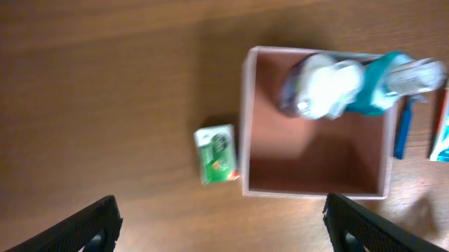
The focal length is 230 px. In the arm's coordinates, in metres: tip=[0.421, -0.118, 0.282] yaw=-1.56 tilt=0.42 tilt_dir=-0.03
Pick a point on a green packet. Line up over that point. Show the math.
Green packet: at (214, 137)
Spot straight below the gripper: (221, 142)
Gap right in the picture ≈ -0.013 m
Gap up in the picture ≈ 0.008 m
Picture right, in the arm's axes = (cos(yaw), sin(yaw)) = (cos(-1.56), sin(-1.56)) = (0.011, -1.000)
Picture up, in the arm's axes = (-sin(yaw), cos(yaw)) = (1.000, 0.011)
Move = gap right × picture right + gap up × picture up = -0.013 × (0.011, -1.000) + 0.008 × (1.000, 0.011) = (0.008, 0.013) m
New position = tip + move = (0.421, -0.118) + (0.008, 0.013) = (0.429, -0.105) m
Distance to move = √(0.008² + 0.013²) = 0.015 m
Lined up before the move (within 0.02 m)? 0.015 < 0.02, so yes
